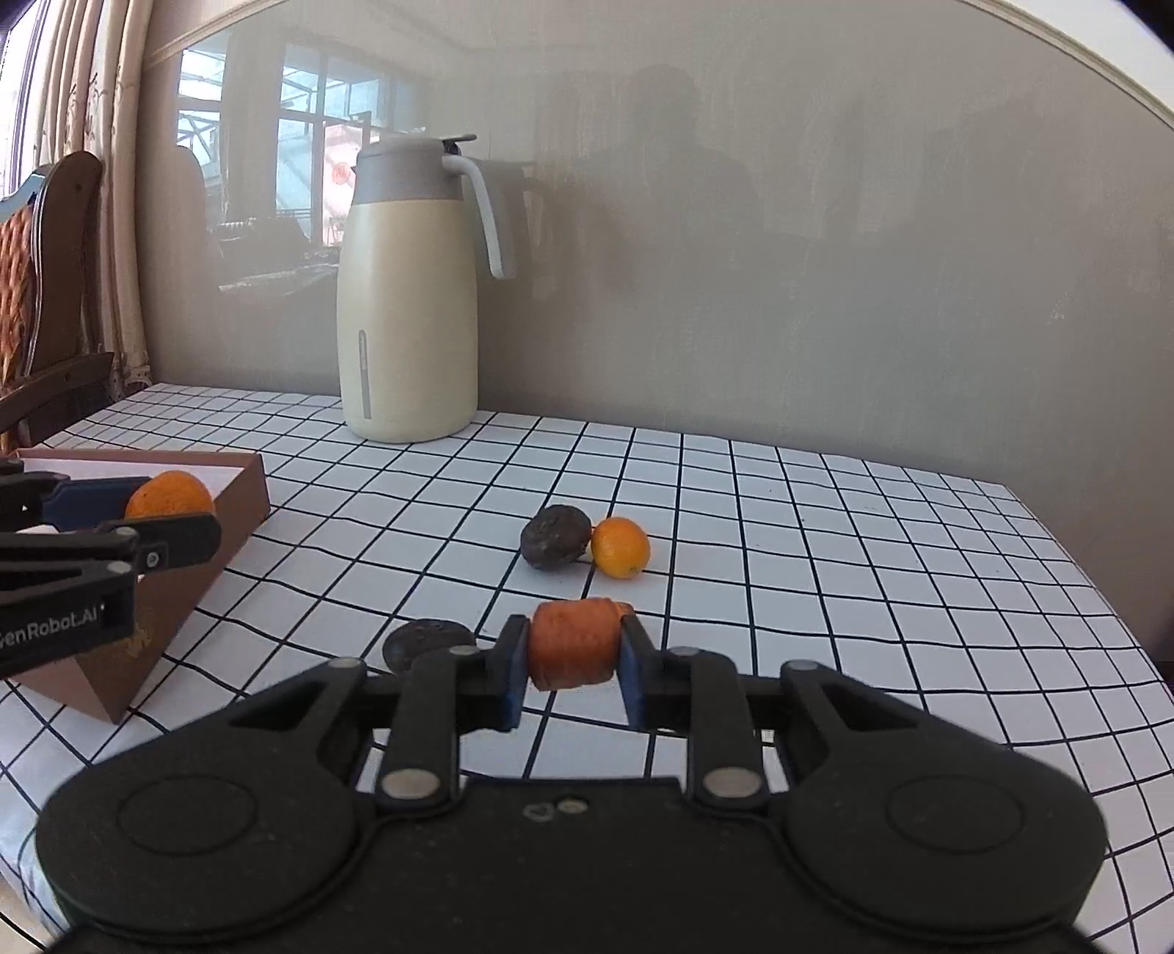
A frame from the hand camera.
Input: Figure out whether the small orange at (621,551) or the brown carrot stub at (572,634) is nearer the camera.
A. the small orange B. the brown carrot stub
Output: B.
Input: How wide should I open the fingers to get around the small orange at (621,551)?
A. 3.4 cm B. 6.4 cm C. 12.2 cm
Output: A.
